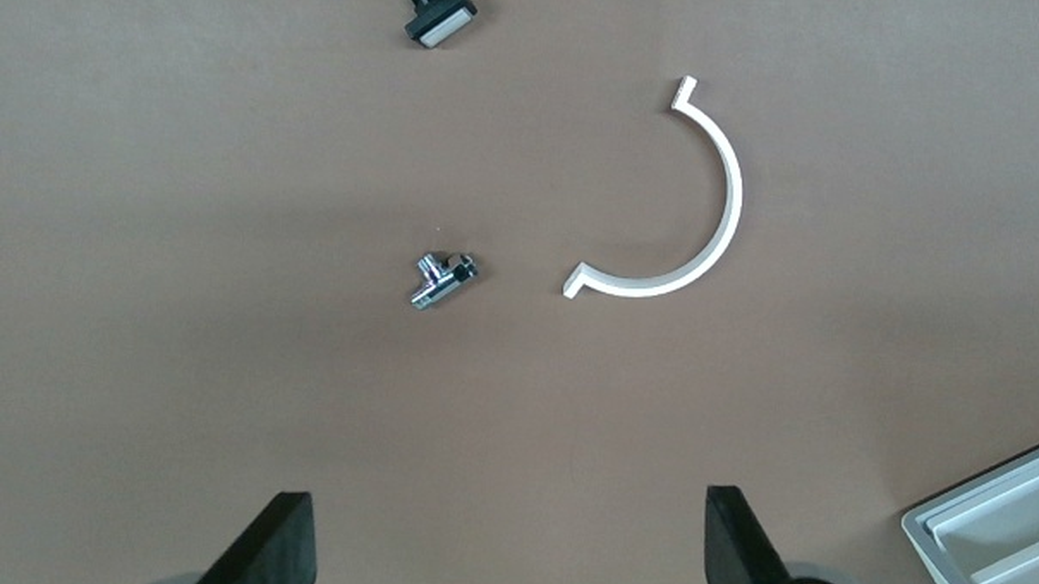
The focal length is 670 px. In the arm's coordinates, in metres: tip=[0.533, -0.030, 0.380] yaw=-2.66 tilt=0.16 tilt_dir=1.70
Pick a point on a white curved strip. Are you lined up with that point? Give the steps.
White curved strip: pixel (624, 287)
Spot straight below the gripper: (568, 215)
Gap right in the picture ~ 0.044 m
Gap up in the picture ~ -0.056 m
Picture right, in the arm's axes = (cos(yaw), sin(yaw)) = (cos(-2.66), sin(-2.66)) = (-0.886, -0.463)
Picture up, in the arm's axes = (-sin(yaw), cos(yaw)) = (0.463, -0.886)
Move = gap right * picture right + gap up * picture up = 0.044 * (-0.886, -0.463) + (-0.056) * (0.463, -0.886) = (-0.065, 0.029) m
New position = tip + move = (0.533, -0.030) + (-0.065, 0.029) = (0.468, -0.001) m
Distance to move = sqrt((-0.065)**2 + 0.029**2) = 0.071 m
Lined up (within 0.02 m)? 0.071 >= 0.02, so no
